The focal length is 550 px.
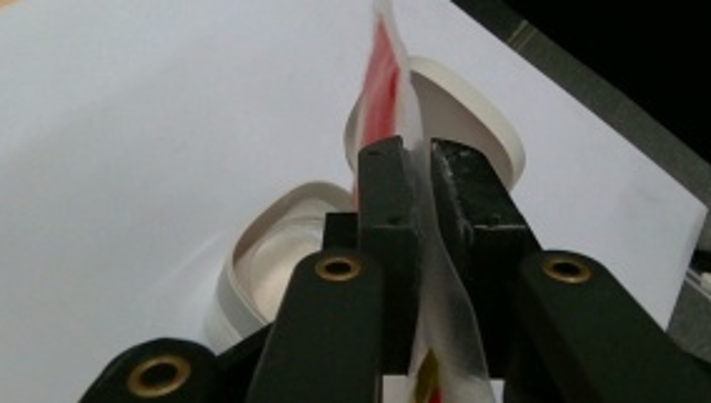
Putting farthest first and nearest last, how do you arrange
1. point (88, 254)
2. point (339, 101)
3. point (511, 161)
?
point (339, 101) → point (88, 254) → point (511, 161)

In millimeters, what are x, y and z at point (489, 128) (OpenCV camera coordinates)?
(50, -27, 200)

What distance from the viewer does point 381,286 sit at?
7.2cm

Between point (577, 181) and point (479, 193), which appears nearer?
point (479, 193)

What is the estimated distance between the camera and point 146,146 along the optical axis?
348 mm

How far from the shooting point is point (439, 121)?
0.708ft

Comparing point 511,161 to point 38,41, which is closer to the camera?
point 511,161

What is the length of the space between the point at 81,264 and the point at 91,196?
42 millimetres

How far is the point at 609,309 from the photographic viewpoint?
0.219ft

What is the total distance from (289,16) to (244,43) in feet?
0.161

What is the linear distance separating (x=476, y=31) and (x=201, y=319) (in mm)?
345

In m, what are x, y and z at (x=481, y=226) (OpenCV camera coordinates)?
(0.019, 0.004, 0.081)

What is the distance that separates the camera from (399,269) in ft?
0.274

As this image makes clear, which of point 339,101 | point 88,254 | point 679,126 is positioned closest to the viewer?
point 88,254

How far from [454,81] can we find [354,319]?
15.5 centimetres

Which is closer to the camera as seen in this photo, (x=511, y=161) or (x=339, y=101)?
(x=511, y=161)

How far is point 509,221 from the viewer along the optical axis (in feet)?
0.272

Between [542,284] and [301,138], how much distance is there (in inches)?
12.76

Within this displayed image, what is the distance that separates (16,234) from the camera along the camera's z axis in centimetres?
30.2

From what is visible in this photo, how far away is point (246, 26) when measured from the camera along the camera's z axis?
0.413 m

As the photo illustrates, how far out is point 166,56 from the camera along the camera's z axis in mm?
381

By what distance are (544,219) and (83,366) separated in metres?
0.324

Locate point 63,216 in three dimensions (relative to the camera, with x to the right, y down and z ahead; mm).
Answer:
(-167, 8, 314)
